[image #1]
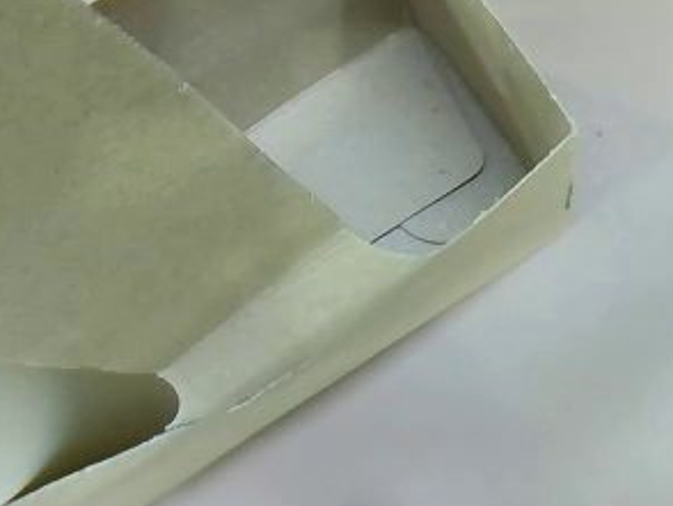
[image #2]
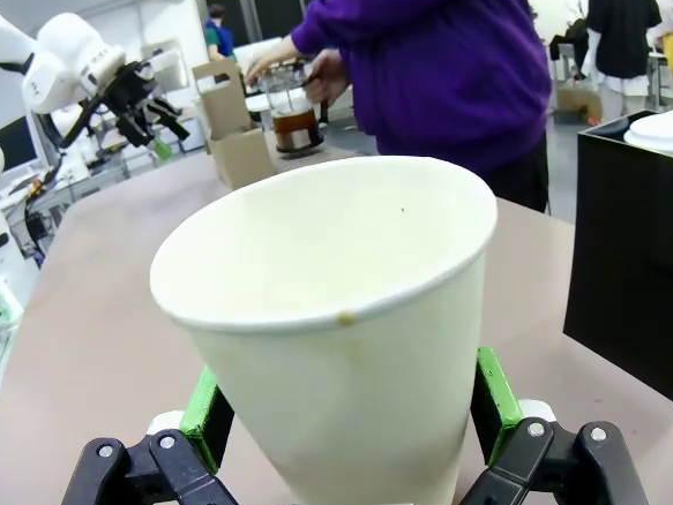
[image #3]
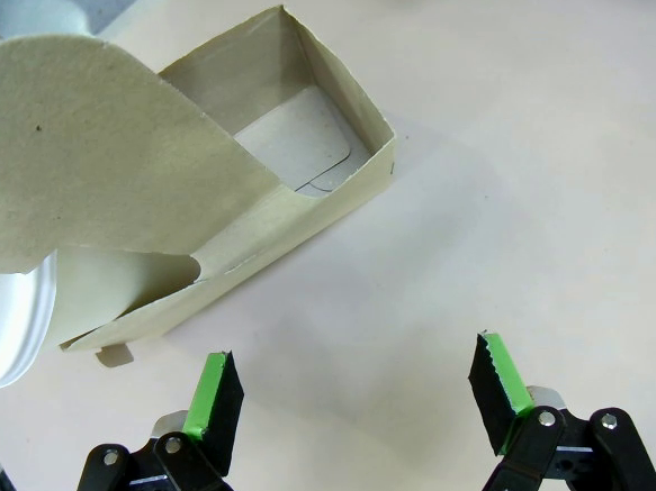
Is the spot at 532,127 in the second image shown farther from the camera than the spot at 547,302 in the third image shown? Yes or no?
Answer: yes
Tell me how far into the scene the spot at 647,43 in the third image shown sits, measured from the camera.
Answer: approximately 22.0 cm
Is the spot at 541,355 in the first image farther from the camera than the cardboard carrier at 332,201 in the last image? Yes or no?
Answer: yes
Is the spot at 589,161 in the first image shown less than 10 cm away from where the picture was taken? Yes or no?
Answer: no
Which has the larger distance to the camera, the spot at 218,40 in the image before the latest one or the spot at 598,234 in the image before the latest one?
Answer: the spot at 218,40 in the image before the latest one
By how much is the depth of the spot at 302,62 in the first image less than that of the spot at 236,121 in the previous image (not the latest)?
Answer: 48.5 cm
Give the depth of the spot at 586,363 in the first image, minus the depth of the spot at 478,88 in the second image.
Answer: -34.3 cm
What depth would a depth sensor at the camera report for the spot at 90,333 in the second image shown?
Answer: approximately 38.4 cm
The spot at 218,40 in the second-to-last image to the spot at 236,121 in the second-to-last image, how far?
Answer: approximately 384.3 cm
